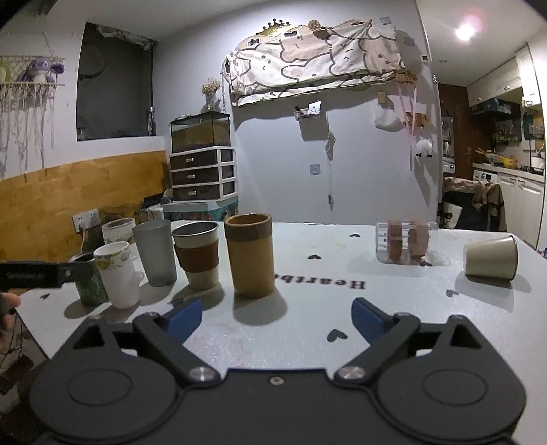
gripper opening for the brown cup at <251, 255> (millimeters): 68
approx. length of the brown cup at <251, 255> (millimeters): 136
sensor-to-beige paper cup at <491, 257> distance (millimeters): 328
